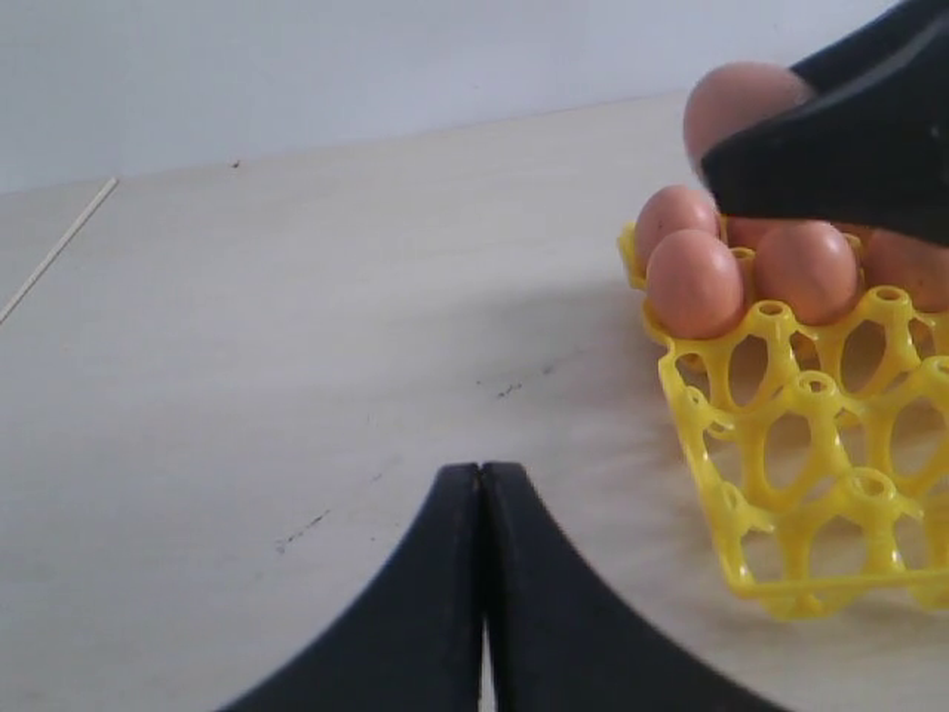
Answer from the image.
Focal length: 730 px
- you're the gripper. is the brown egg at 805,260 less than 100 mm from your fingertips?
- No
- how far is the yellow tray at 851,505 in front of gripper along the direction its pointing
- Around 10.6 cm
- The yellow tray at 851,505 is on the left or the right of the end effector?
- Right
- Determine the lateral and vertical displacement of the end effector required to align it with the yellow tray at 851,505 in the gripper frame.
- Right: 12.4 cm, then down: 7.0 cm
